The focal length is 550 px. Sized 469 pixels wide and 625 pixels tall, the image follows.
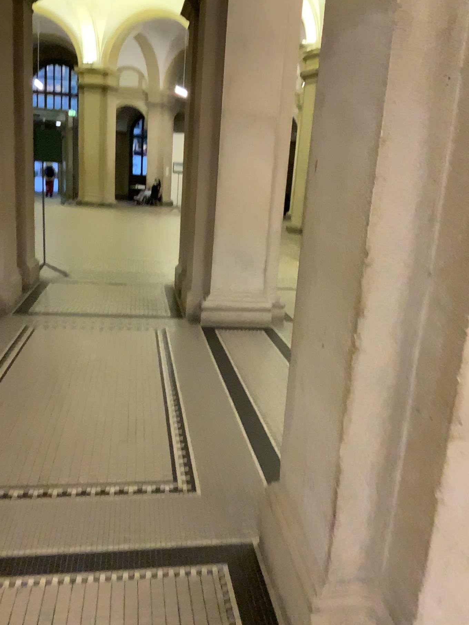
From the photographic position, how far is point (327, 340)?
160 centimetres

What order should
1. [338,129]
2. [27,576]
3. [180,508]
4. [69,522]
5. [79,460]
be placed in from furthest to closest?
[79,460] → [180,508] → [69,522] → [27,576] → [338,129]

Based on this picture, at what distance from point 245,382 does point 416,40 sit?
2.93 meters

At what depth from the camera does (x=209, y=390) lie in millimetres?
3742

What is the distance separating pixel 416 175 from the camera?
1.34 meters

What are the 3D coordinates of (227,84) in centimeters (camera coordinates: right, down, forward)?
(-7, -203, 488)

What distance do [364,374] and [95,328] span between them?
12.6 feet

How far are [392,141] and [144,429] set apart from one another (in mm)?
2257

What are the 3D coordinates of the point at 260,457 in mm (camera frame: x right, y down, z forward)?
(137, 756, 2883)

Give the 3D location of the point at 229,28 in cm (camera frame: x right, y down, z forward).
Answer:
(-4, -249, 478)

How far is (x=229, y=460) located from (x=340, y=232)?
1.66 meters

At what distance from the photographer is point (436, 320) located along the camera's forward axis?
1.36 meters

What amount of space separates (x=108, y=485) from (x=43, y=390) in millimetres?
1228

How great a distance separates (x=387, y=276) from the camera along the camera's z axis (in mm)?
1389

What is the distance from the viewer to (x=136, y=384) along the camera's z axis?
3724mm

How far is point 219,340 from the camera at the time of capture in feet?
16.0

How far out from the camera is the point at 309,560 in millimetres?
1655

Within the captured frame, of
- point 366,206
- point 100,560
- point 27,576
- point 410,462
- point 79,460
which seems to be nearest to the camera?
point 366,206

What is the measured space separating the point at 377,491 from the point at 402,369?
0.36 meters

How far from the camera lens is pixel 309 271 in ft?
5.78

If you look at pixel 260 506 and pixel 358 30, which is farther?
pixel 260 506

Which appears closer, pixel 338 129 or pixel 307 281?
pixel 338 129
